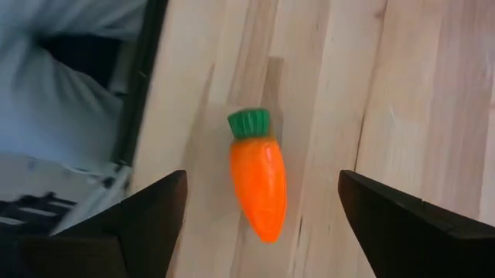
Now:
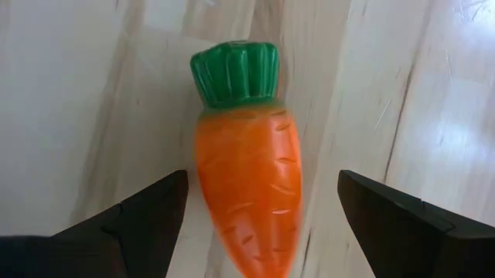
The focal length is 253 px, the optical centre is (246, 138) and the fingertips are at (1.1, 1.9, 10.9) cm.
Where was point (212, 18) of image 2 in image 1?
[241, 95]
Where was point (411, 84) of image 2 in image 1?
[365, 121]
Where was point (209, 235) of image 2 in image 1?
[239, 212]
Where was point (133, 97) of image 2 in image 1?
[202, 135]
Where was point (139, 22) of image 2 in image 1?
[206, 99]
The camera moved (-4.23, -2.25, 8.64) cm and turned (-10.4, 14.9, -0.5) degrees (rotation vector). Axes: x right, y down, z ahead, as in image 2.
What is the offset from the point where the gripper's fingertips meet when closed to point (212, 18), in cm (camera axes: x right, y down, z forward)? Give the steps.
Match in image 1: (241, 95)
Lens distortion: small
With the camera's turn undone = (241, 95) rotated by (10.4, -14.9, 0.5) degrees = (172, 42)
Shift in x = 172 - 212 = -40 px
Pixels from centre = 172 - 246 = -74 px
Depth = (focal length * move right - pixels from centre * move ahead) / shift = (253 * (-4.23) - (-74) * 8.64) / (-40) = (-1070.19 - (-639.36)) / (-40) = -430.83 / (-40) = 10.8 cm
Right of the camera = (x - centre x) * depth / focal length = (212 - 246) * 10.8 / 253 = -1.5 cm
Down from the camera = (y - centre y) * depth / focal length = (18 - 138) * 10.8 / 253 = -5.1 cm
From the fingertips = (right, down, depth) - fingertips = (-1.5, -5.1, 10.8) - (1.1, 1.9, 10.9) = (-2.6, -7.0, -0.1) cm
Between the fingers? no
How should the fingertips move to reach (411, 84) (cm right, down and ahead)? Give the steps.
Match in image 1: (365, 121)
Lens distortion: small
With the camera's turn undone = (365, 121) rotated by (10.4, -14.9, 0.5) degrees = (294, 78)
Shift in x = 294 - 411 = -117 px
Pixels from centre = 294 - 246 = 48 px
Depth = (focal length * move right - pixels from centre * move ahead) / shift = (253 * (-4.23) - 48 * 8.64) / (-117) = (-1070.19 - 414.72) / (-117) = -1484.91 / (-117) = 12.7 cm
Right of the camera = (x - centre x) * depth / focal length = (411 - 246) * 12.7 / 253 = 8.3 cm
Down from the camera = (y - centre y) * depth / focal length = (84 - 138) * 12.7 / 253 = -2.7 cm
From the fingertips = (right, down, depth) - fingertips = (8.3, -2.7, 12.7) - (1.1, 1.9, 10.9) = (7.2, -4.6, 1.8) cm
Between the fingers? no
